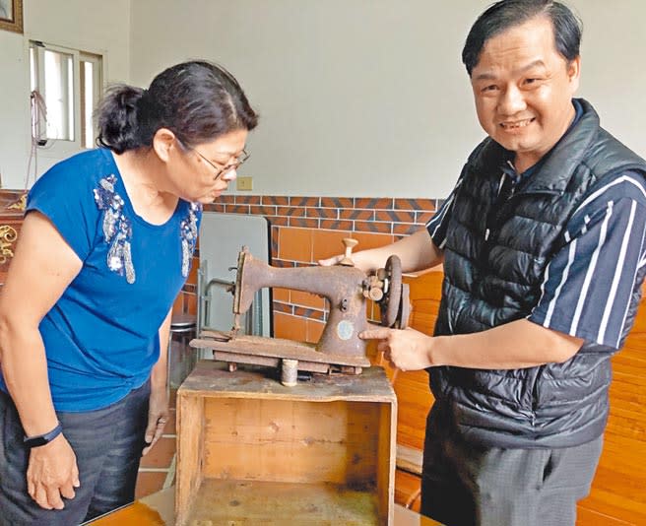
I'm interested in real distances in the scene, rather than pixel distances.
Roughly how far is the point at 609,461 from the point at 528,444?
947mm

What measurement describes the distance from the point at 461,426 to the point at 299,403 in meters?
0.38

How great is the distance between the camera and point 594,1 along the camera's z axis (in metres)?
2.16

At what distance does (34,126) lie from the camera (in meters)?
4.48

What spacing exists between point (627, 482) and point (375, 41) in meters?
2.24

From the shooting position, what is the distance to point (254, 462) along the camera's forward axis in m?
1.35

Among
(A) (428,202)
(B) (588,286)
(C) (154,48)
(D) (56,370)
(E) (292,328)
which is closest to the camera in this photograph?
(B) (588,286)

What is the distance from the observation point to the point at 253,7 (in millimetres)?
3518

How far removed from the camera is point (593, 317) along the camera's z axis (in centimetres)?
100

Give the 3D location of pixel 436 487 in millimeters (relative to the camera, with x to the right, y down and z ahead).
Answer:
(279, 549, 1382)

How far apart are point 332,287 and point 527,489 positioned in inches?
22.5

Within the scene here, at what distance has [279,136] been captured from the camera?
341 cm

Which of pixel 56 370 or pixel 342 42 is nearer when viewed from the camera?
pixel 56 370

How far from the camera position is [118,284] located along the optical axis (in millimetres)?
1214

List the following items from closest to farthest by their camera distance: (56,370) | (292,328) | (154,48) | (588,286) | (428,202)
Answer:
(588,286) → (56,370) → (428,202) → (292,328) → (154,48)

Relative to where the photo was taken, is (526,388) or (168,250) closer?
(526,388)

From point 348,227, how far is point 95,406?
1954 mm

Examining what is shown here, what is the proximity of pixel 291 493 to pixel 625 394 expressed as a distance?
1.18 meters

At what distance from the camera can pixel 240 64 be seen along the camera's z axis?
3611mm

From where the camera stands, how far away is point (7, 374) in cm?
113

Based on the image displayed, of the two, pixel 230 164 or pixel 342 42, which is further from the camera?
pixel 342 42

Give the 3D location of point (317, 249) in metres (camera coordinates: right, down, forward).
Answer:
(-0.03, -0.08, 3.24)

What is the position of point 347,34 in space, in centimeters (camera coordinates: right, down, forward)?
(13, -122, 301)
